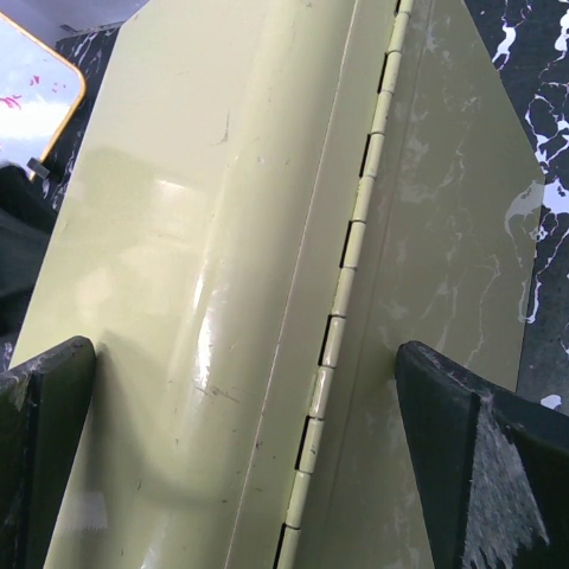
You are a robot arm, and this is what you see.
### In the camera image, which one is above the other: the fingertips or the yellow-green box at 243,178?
the yellow-green box at 243,178

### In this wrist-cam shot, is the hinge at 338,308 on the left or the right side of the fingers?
right

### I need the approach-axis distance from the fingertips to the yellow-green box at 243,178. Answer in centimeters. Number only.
1.4

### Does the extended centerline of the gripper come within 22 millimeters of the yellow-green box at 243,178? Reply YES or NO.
NO

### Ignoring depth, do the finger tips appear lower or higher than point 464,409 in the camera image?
higher

